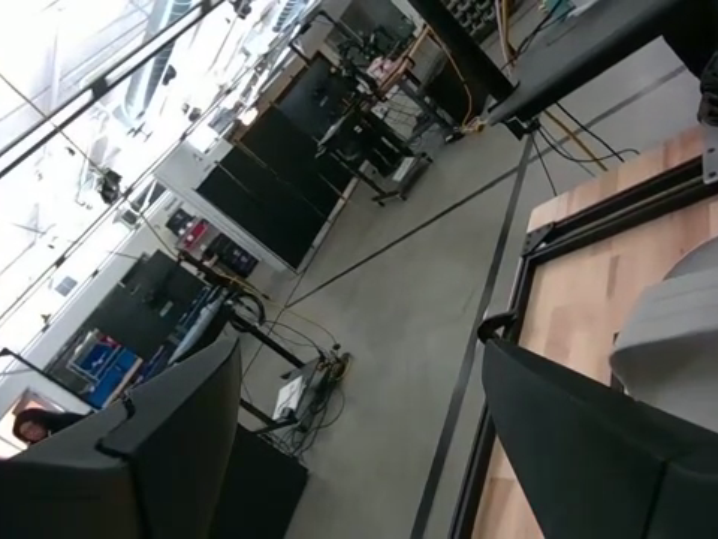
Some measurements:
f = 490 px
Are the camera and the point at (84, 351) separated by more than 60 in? Yep
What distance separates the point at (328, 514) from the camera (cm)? 252.8 cm
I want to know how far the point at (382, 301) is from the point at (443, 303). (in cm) 81.8 cm
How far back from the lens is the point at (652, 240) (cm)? 73.1 cm
